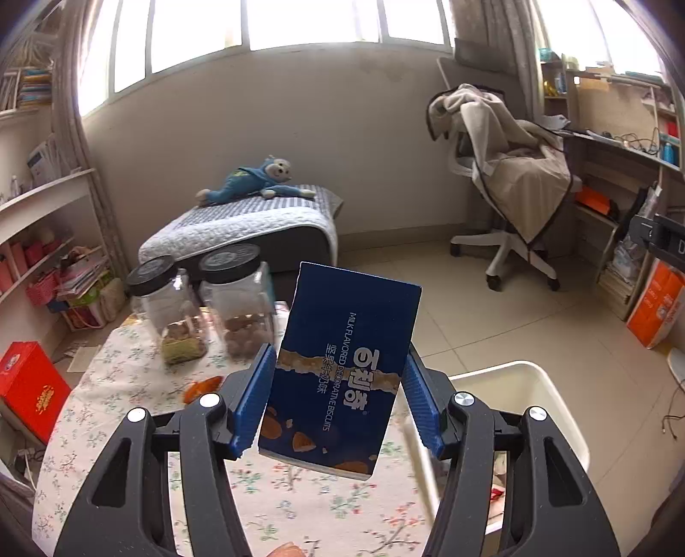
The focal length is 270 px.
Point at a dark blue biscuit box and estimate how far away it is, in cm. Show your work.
Position in the image: (342, 364)
Endpoints: (277, 356), (399, 386)
Apparent span = √((399 − 277)² + (386 − 356)²) = 126 px
Actual span ≈ 5.3 cm
Distance from the camera = focal length × actual span ÷ apparent span = 270 × 5.3 ÷ 126 = 11.4 cm
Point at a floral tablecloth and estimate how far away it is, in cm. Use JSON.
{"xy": [128, 385], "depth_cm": 33.0}
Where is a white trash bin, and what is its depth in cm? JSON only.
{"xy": [534, 385], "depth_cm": 29.9}
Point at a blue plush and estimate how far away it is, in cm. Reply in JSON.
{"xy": [248, 180], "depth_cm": 85.4}
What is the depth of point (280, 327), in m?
0.460
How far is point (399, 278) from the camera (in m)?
1.069
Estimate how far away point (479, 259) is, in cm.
115.6
